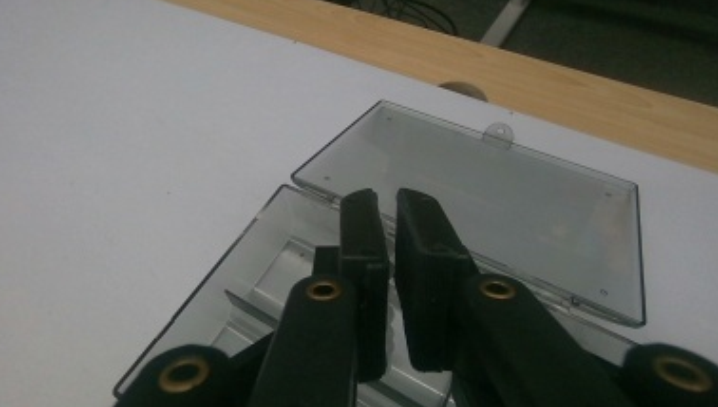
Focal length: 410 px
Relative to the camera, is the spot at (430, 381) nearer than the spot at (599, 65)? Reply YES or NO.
YES
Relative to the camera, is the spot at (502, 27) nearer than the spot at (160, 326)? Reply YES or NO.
NO
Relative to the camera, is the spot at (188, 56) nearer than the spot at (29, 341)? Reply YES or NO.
NO
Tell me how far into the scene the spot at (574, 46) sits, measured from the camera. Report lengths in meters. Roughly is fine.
The distance from the camera to the spot at (574, 46) comes out to 1.49 m.
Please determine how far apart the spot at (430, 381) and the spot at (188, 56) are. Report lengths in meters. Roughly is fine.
Measured point to point, the spot at (430, 381) and the spot at (188, 56) are 0.33 m apart.
